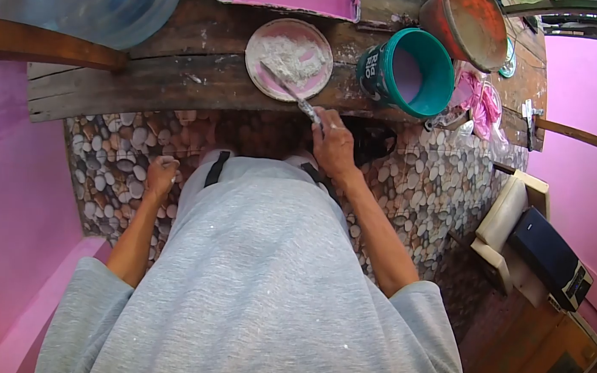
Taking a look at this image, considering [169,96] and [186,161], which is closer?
[169,96]

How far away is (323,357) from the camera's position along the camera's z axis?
17.2 centimetres

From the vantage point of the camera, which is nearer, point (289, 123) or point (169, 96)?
point (169, 96)

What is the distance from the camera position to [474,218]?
70.16 inches

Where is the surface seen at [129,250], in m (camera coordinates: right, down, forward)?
(-0.266, 0.105, 0.349)

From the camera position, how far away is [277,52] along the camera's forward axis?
0.484m

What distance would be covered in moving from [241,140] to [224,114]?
0.152 m

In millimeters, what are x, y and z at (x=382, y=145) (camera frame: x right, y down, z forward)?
(394, -184, 1169)

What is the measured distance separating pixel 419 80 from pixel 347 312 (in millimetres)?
522

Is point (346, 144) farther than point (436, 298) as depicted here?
Yes

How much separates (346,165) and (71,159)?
4.798 ft

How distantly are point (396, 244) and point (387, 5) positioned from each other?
54.3 cm

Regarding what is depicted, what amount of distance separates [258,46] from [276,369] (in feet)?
1.750

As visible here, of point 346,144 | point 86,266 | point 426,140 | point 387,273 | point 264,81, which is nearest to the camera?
point 86,266

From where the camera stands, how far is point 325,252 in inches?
11.80

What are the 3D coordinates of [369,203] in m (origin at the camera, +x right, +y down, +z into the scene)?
(0.119, 0.028, 0.432)

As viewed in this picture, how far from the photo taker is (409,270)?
39.2 centimetres

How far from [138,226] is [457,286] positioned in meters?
2.569

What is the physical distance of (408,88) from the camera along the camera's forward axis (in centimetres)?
55.7

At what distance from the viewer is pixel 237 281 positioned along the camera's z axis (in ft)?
0.716

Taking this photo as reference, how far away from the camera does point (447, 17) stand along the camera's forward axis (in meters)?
0.391

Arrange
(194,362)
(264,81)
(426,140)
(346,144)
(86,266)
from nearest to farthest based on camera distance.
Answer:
(194,362)
(86,266)
(346,144)
(264,81)
(426,140)

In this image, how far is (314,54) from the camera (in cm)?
50.7
